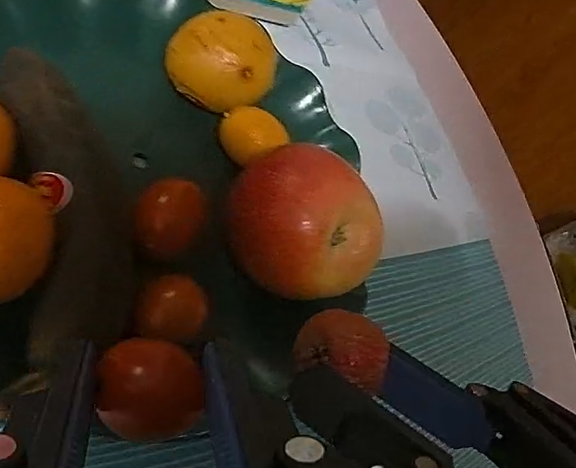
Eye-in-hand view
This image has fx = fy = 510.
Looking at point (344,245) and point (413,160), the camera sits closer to point (344,245).
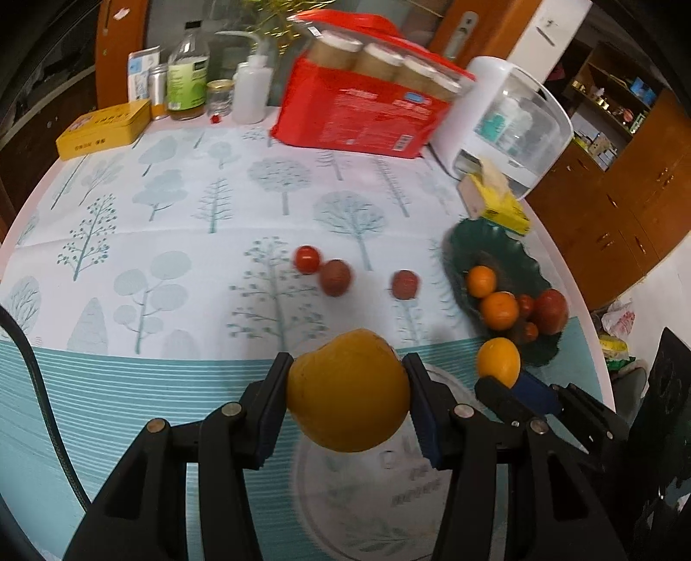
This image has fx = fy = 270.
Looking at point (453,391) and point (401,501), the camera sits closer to point (401,501).
